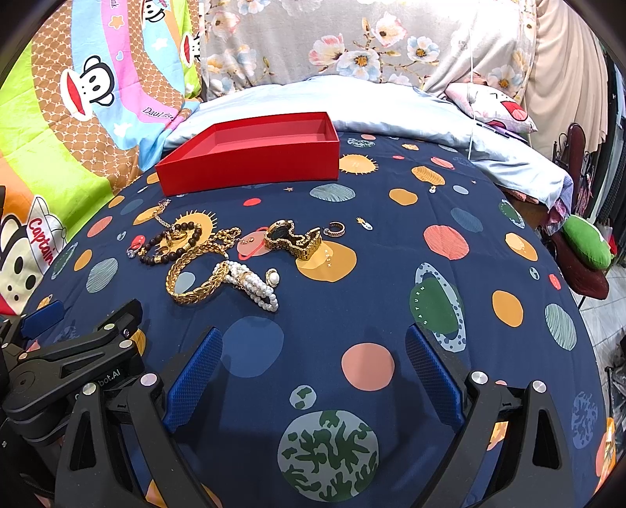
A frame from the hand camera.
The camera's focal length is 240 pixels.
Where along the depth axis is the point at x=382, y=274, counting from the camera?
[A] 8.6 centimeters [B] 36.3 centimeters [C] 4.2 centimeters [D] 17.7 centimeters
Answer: D
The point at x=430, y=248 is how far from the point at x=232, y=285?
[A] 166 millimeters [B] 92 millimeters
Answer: A
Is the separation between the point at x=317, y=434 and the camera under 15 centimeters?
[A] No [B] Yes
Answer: B
